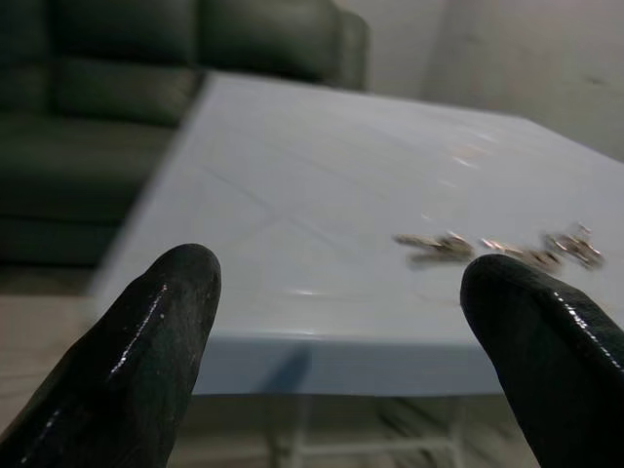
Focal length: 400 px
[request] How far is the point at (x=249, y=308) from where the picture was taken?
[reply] approximately 20.7 centimeters
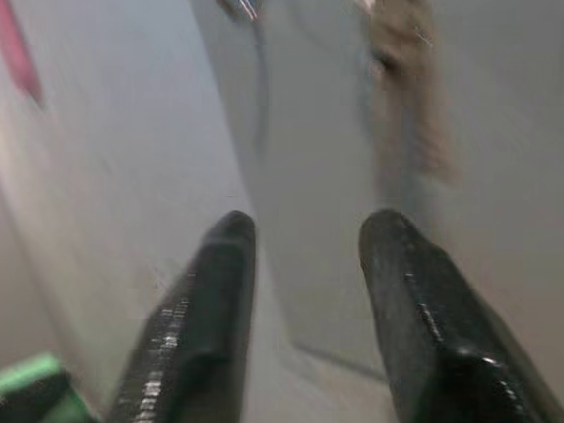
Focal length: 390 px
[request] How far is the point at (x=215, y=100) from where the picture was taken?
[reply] approximately 19.4 centimeters
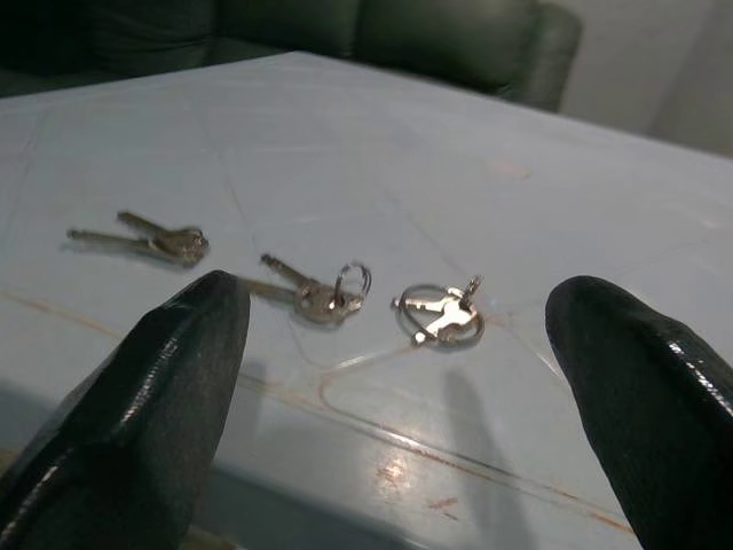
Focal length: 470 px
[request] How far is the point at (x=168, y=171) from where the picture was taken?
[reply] approximately 29.9 centimeters
